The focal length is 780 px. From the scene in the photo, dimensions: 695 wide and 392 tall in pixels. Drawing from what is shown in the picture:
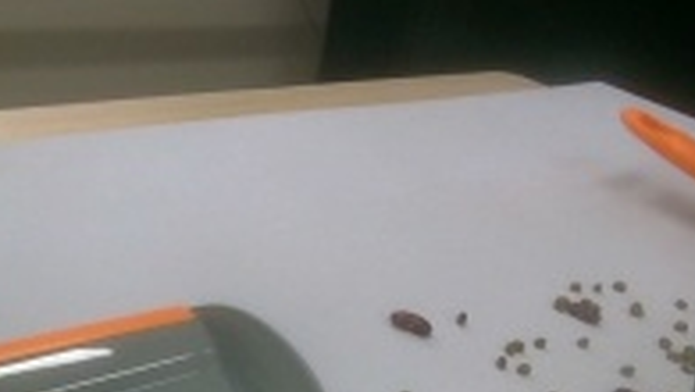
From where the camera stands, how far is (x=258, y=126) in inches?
19.60

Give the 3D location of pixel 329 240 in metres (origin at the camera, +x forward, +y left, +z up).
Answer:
(0.376, 0.009, -0.022)

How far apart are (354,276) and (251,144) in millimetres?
150

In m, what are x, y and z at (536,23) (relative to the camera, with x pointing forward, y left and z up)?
(1.362, -0.307, 0.283)

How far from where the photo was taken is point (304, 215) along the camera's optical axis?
1.296 ft

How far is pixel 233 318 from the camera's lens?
26.9 centimetres

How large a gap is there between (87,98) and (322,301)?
1389 mm

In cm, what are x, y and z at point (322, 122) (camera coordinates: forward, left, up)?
(52.5, 1.8, 4.8)

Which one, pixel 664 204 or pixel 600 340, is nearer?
pixel 600 340

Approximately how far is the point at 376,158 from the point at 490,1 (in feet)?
3.486

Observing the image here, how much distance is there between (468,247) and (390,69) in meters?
1.319

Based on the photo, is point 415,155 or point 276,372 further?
point 415,155

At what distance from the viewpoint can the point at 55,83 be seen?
152.7 centimetres

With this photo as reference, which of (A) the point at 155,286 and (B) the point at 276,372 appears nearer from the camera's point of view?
(B) the point at 276,372

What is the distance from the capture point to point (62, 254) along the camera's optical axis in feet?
1.041

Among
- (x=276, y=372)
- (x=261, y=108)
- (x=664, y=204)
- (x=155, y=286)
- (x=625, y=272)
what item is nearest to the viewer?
(x=276, y=372)

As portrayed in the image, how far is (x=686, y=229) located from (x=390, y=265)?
0.668ft

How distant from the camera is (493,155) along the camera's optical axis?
0.527 metres

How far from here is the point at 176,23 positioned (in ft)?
5.373

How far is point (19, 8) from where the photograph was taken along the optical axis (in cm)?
142.8

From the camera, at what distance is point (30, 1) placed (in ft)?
4.708

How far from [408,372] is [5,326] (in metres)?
0.150

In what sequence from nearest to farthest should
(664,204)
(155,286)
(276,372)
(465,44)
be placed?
1. (276,372)
2. (155,286)
3. (664,204)
4. (465,44)
